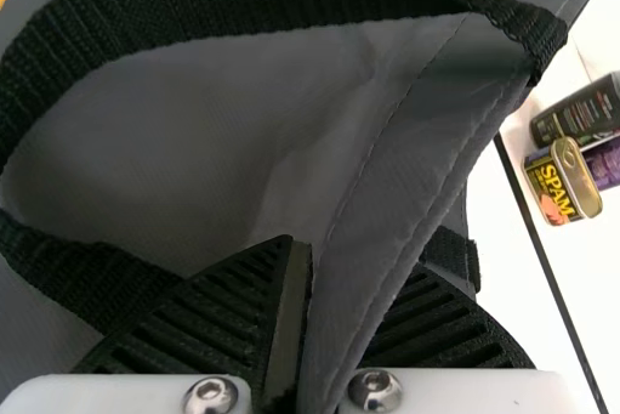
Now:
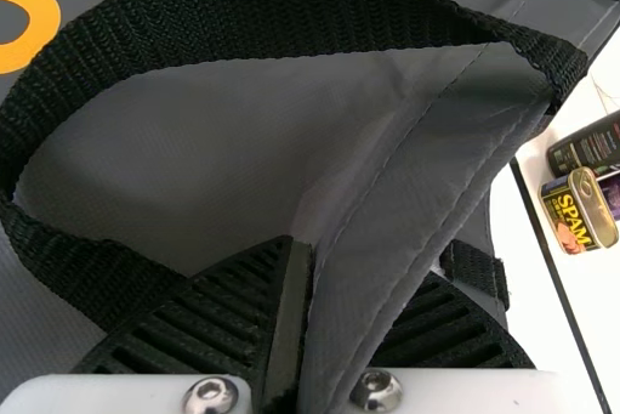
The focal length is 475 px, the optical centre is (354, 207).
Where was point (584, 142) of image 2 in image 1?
[567, 112]
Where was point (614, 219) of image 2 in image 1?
[598, 189]
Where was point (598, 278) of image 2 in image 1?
[583, 249]
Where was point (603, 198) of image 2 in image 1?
[587, 168]
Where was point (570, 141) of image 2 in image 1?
[553, 111]
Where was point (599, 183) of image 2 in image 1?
[583, 154]
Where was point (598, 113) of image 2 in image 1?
[581, 81]
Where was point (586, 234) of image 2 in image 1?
[570, 205]
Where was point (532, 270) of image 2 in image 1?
[515, 243]
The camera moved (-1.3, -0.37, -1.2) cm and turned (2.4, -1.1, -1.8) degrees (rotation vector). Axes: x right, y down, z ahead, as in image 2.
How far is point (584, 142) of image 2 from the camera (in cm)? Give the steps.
Match in image 1: (567, 112)
Lens distortion: small
Corrected for the turn = (567, 112) rotated by (-2.4, 1.1, 1.8) degrees = (579, 139)
Shift in x = 579 - 584 = -5 px, too small to triangulate
Depth by eye ~ 58.2 cm
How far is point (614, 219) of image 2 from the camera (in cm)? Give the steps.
Match in image 1: (598, 189)
Lens distortion: small
Corrected for the turn = (598, 189) rotated by (-2.4, 1.1, 1.8) degrees = (610, 217)
Shift in x = 610 - 614 = -4 px, too small to triangulate
Depth by eye ~ 59.7 cm
